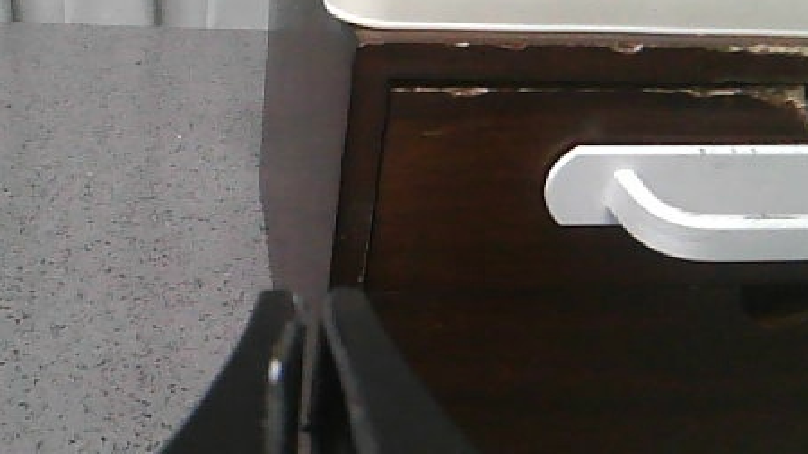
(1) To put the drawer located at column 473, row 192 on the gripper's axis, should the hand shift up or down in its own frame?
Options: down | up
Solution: down
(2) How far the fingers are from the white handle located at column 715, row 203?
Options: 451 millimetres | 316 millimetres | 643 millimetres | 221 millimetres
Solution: 221 millimetres
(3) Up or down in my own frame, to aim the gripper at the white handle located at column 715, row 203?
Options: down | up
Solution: down
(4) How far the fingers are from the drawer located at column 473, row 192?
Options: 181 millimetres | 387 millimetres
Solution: 181 millimetres
